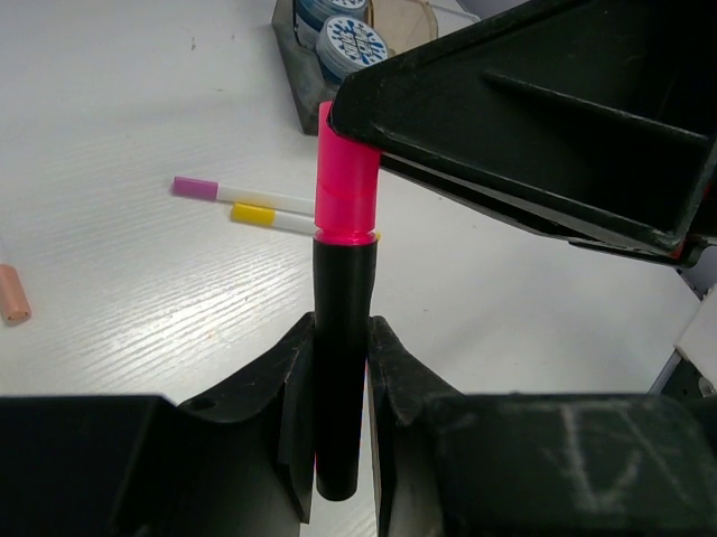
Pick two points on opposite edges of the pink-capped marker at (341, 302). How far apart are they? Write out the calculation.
Physical size ~ 1.4 cm
Edge pixels: (315, 301), (368, 303)
Size in the image = sqrt((368 - 315)**2 + (303 - 301)**2) = 53 px
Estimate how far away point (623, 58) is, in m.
0.095
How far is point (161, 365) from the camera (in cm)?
26.1
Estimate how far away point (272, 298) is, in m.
0.313
